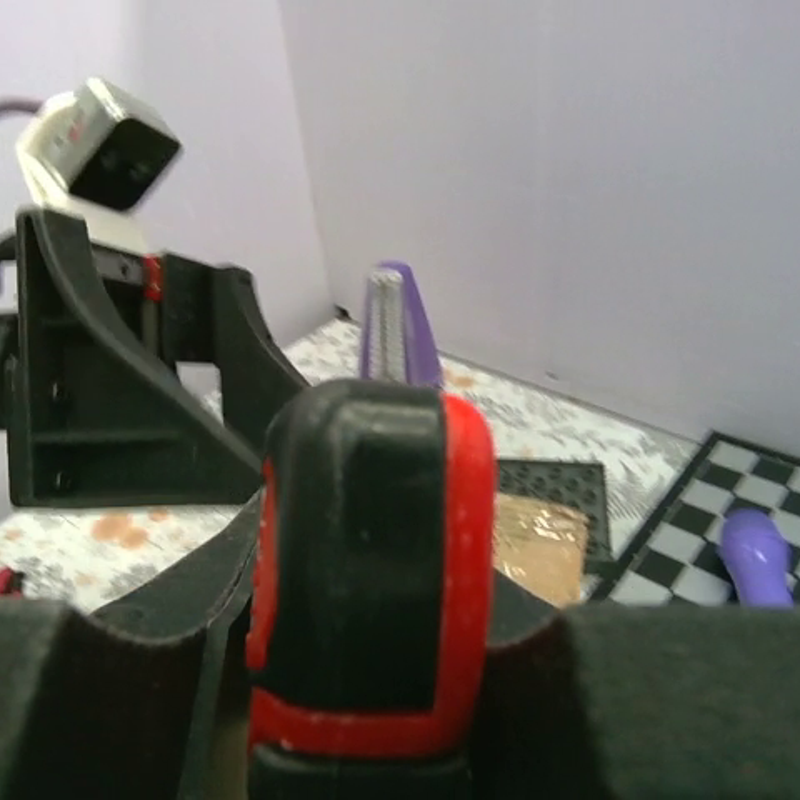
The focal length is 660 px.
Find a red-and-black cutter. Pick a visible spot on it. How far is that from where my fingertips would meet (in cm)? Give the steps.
Where the fingertips would meet: pixel (334, 491), depth ~ 14.9 cm
Red-and-black cutter: pixel (370, 607), depth ~ 5.8 cm
Forward = object depth - fingertip depth = 5.8 - 14.9 = -9.1 cm
Right of the fingertips ~ 0.4 cm
Down from the fingertips ~ -0.1 cm
Distance = sqrt(forward**2 + right**2 + down**2) = sqrt((-9.1)**2 + 0.4**2 + (-0.1)**2) = 9.1 cm
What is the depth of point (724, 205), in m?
0.60
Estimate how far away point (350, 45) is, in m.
0.81
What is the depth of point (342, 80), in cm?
84.8
